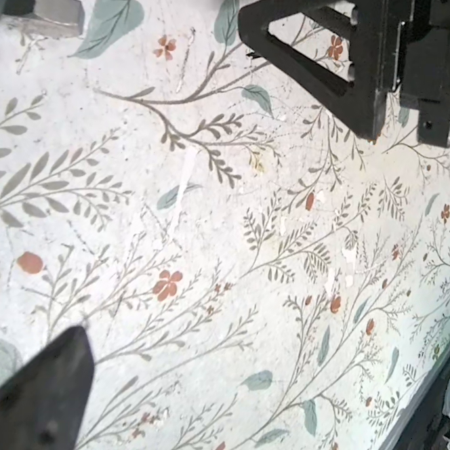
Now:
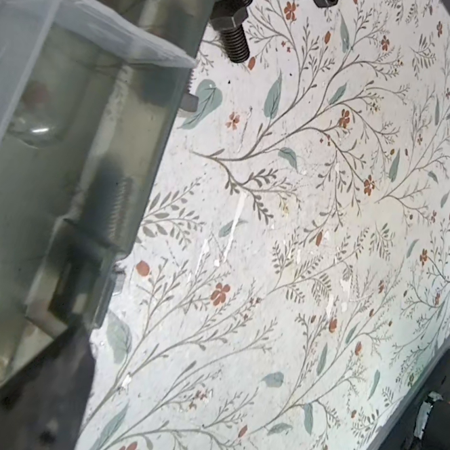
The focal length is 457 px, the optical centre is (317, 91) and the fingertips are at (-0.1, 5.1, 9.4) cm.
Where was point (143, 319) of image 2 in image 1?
[40, 333]
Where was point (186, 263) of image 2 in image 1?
[107, 249]
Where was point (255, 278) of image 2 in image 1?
[221, 258]
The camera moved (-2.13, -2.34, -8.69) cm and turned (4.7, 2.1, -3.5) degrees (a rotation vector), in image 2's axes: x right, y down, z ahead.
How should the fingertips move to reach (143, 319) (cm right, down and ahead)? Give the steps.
Match in image 1: (40, 333)
Lens distortion: small
With the camera's turn undone = (40, 333) rotated by (-4.7, -2.1, 3.5) degrees = (-14, 371)
Disparity in x = -14 - 143 = -157 px
Pixels from centre = -14 - 317 = -331 px
Depth = (focal length · move right - pixels from centre · move ahead) / disparity = (457 · (-2.13) - (-331) · (-8.69)) / (-157) = (-973.41 - 2876.39) / (-157) = -3849.8 / (-157) = 24.5 cm
Right of the camera ≈ -9.4 cm
Down from the camera ≈ 11.4 cm
Offset = (right, down, depth) - fingertips = (-9.4, 11.4, 24.5) - (-0.1, 5.1, 9.4) = (-9.3, 6.3, 15.1) cm
Between the fingers? no
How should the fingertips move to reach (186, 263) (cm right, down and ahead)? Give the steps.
Match in image 1: (107, 249)
Lens distortion: small
With the camera's turn undone = (107, 249) rotated by (-4.7, -2.1, 3.5) degrees = (68, 281)
Disparity in x = 68 - 186 = -118 px
Pixels from centre = 68 - 317 = -249 px
Depth = (focal length · move right - pixels from centre · move ahead) / disparity = (457 · (-2.13) - (-249) · (-8.69)) / (-118) = (-973.41 - 2163.81) / (-118) = -3137.22 / (-118) = 26.6 cm
Right of the camera ≈ -7.6 cm
Down from the camera ≈ 9.3 cm
Offset = (right, down, depth) - fingertips = (-7.6, 9.3, 26.6) - (-0.1, 5.1, 9.4) = (-7.5, 4.2, 17.2) cm
Between the fingers? no
